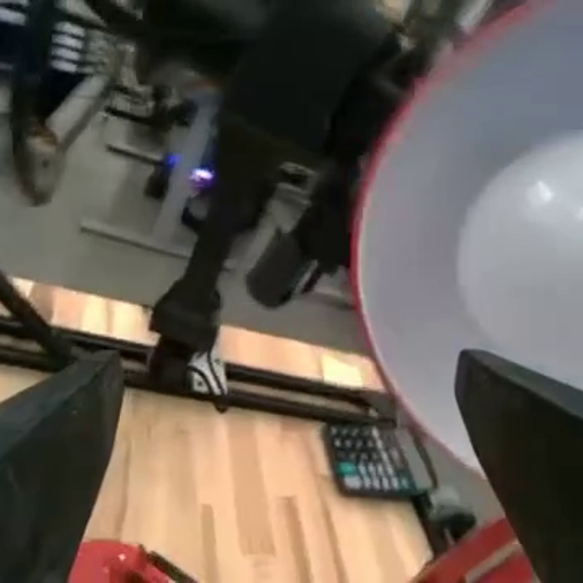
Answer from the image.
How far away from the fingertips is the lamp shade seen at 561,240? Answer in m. roughly 0.076 m
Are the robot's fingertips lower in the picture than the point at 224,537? No.
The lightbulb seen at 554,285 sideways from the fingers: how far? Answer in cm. Just about 6.6 cm right.
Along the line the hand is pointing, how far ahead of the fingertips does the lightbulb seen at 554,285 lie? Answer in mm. 25 mm from the fingertips.
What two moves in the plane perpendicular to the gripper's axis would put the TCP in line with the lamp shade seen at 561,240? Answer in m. Move 0.067 m right and 0.023 m up.
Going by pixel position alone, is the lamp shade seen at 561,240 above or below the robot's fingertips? The lamp shade seen at 561,240 appears above the robot's fingertips in the frame.
